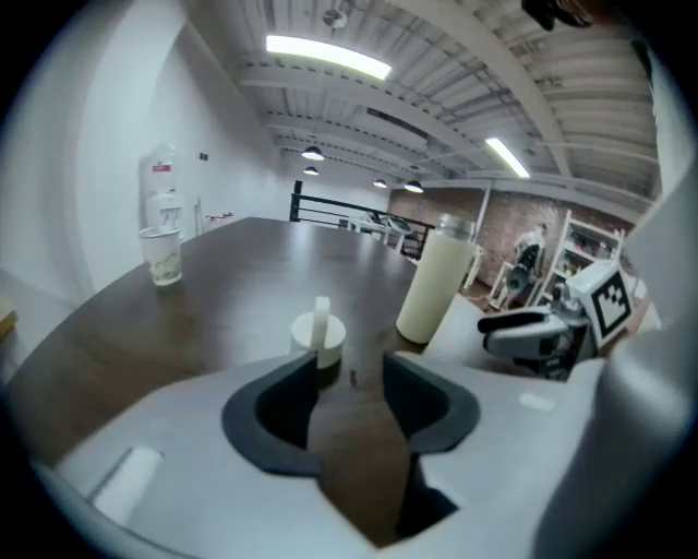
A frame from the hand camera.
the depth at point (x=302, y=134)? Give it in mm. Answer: 3981 millimeters
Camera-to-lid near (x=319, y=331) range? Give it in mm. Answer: 140 millimeters
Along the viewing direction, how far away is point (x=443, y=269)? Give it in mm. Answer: 184 millimeters
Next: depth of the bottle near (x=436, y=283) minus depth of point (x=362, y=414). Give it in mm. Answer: 83 millimeters
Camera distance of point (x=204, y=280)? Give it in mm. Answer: 219 millimeters
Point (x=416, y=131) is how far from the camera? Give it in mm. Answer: 2476 millimeters
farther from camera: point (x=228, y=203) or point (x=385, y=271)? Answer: Point (x=228, y=203)
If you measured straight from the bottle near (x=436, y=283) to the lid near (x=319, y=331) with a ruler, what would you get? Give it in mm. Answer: 150 millimeters
